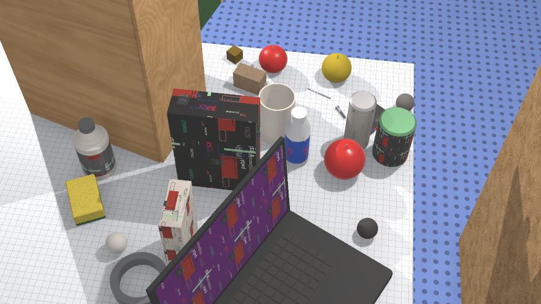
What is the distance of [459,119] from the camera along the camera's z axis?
8.195ft

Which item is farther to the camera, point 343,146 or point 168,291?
point 343,146

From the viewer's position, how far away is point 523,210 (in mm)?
1569

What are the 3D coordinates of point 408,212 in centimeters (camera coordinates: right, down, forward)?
(27.0, 11.8, 135.3)

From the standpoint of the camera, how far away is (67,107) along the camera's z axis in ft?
4.600

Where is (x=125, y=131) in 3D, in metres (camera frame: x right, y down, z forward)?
(-0.288, -0.040, 1.379)

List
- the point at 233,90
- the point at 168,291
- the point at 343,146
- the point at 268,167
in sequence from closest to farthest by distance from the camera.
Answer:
the point at 168,291 → the point at 268,167 → the point at 343,146 → the point at 233,90

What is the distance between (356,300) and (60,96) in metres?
0.701

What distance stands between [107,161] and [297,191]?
14.95 inches

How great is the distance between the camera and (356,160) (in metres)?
1.345

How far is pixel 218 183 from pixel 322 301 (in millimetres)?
314

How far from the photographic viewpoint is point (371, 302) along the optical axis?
1.225m

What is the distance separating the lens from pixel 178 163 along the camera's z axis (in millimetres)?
1325

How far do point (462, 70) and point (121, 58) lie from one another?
1.764m

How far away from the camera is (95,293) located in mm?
1242

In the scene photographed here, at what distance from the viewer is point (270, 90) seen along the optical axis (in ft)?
4.625

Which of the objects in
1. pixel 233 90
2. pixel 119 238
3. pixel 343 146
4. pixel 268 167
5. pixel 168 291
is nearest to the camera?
pixel 168 291

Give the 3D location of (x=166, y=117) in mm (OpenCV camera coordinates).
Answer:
(-204, -67, 1352)

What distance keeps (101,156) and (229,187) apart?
0.834 feet

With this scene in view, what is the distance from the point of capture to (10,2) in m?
1.208

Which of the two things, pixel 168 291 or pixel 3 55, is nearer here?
pixel 168 291

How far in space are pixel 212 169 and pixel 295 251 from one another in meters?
0.224

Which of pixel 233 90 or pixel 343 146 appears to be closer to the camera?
pixel 343 146
